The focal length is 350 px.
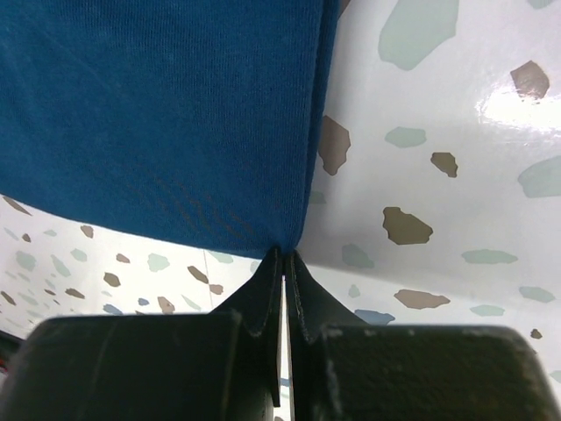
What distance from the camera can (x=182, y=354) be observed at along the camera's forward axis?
1.25 inches

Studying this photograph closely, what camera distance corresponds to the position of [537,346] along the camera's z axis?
13.8 centimetres

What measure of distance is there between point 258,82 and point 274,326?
0.07m

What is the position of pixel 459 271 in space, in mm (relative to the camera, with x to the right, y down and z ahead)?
(64, 21, 128)

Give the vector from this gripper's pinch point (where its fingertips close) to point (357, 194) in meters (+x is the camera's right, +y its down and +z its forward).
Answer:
(0.026, -0.026, -0.027)

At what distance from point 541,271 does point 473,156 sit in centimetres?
5.1

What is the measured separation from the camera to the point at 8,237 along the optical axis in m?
0.23

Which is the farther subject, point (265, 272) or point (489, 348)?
point (265, 272)

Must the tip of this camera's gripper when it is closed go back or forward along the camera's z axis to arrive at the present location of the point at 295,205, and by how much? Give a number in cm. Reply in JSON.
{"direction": "back", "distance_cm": 2.1}

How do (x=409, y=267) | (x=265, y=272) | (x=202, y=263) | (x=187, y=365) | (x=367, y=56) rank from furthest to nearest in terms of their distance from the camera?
(x=202, y=263), (x=409, y=267), (x=265, y=272), (x=367, y=56), (x=187, y=365)

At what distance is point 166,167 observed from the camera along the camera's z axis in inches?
5.44

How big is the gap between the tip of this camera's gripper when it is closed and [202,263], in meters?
0.05

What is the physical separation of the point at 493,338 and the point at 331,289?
12.7 centimetres

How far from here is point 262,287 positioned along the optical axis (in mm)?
100

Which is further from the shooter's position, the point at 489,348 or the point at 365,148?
the point at 365,148

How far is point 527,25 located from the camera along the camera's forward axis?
0.259 feet

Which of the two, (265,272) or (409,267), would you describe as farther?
(409,267)

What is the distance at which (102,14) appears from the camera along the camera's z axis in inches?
4.17

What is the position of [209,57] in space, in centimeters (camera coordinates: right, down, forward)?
(-2.4, -4.8, 10.5)

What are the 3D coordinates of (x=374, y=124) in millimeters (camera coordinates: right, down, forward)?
(27, -28, 105)

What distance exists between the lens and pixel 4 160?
161mm

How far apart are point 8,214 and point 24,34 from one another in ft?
0.46

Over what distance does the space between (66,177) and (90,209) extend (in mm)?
18

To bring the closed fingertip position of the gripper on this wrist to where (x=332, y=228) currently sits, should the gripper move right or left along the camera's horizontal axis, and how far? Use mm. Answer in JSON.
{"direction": "right", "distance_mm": 19}

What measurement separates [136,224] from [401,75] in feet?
0.43

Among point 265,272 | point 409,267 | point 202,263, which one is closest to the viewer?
point 265,272

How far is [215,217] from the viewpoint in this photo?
14.6cm
